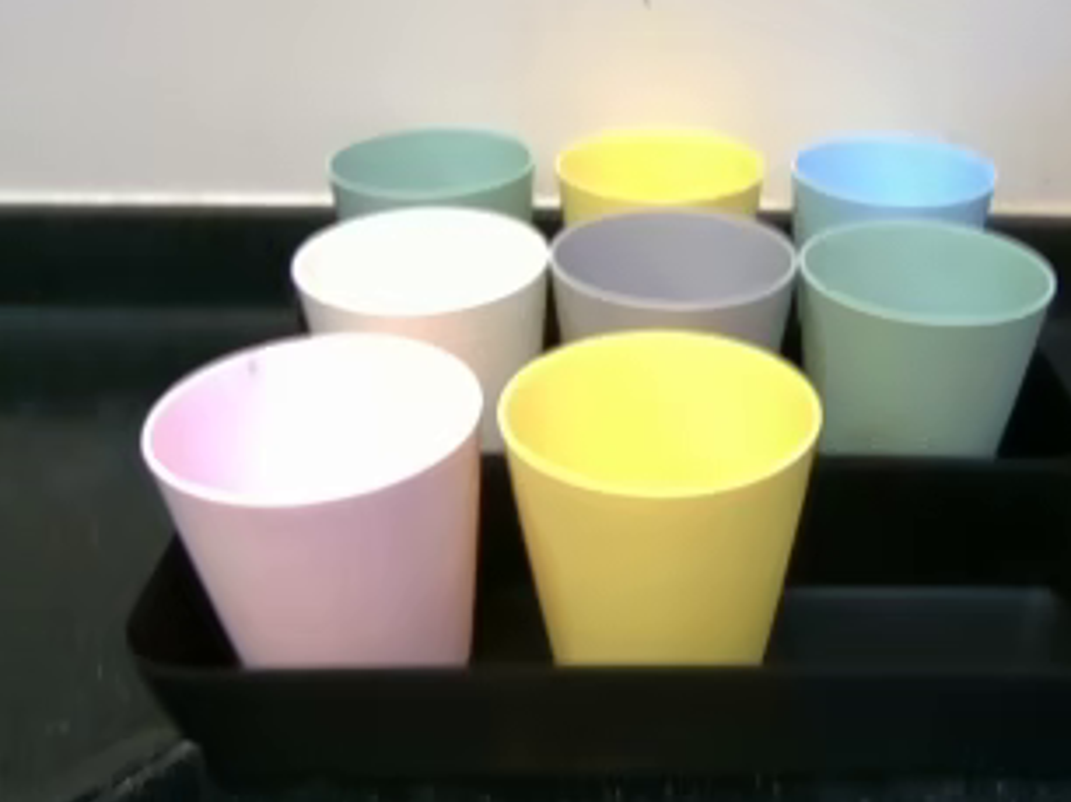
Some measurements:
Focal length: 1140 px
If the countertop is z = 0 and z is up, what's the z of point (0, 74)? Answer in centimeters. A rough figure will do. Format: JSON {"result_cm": 10}
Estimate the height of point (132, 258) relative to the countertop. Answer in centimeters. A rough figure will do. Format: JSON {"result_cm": 3}
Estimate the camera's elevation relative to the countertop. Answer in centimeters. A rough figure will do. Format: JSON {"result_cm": 22}
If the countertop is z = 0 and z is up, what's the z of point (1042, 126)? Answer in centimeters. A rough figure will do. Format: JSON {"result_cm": 9}
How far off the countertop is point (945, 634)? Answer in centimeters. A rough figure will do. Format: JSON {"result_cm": 0}
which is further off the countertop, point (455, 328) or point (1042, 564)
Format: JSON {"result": "point (455, 328)"}
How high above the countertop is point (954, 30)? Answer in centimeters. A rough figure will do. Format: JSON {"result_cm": 12}
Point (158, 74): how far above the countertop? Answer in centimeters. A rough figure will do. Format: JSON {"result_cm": 10}
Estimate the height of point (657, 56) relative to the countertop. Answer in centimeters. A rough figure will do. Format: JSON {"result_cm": 11}
